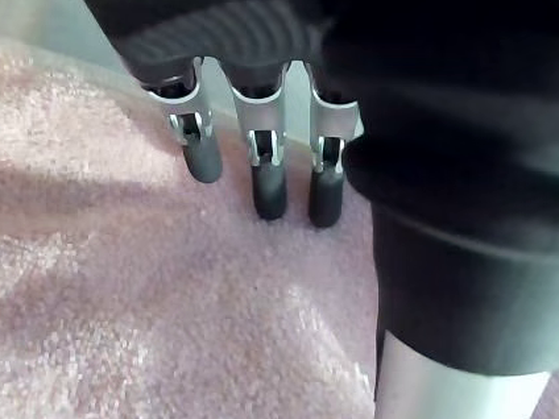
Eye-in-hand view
Euclidean the surface at <145, 208>–the surface at <404, 260>: 5.0 inches
farther item, the surface at <182, 96> vs the surface at <310, 243>: The surface at <310, 243>
viewer distance to the surface at <404, 260>: 2.3 inches
camera range to the surface at <311, 330>: 5.6 inches
camera depth of the surface at <281, 291>: 6.0 inches
